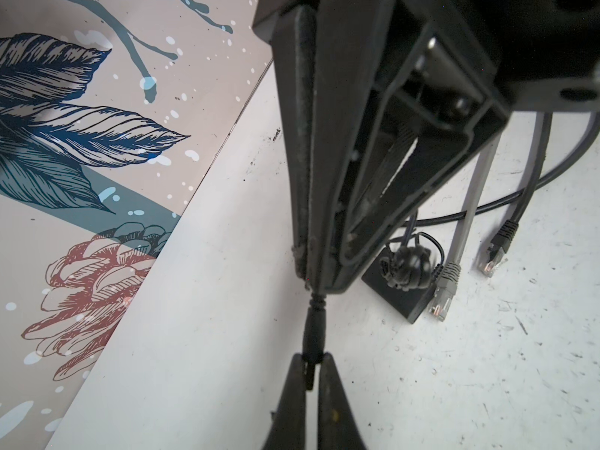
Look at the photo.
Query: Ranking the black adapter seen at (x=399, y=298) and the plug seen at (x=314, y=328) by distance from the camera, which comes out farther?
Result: black adapter
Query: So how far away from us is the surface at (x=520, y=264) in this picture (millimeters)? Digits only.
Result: 185
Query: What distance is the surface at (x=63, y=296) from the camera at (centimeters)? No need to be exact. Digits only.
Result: 42
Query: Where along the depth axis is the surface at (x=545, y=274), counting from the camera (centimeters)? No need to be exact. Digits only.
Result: 17
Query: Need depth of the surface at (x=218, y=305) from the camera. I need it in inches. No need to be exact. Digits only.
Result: 13
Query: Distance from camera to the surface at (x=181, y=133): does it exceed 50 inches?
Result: No
